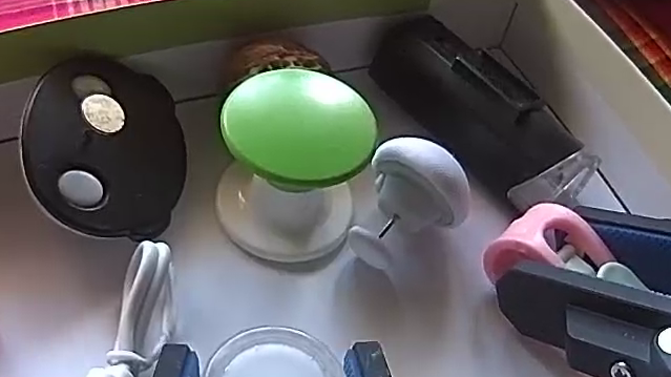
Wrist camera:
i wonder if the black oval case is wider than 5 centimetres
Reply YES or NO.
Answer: NO
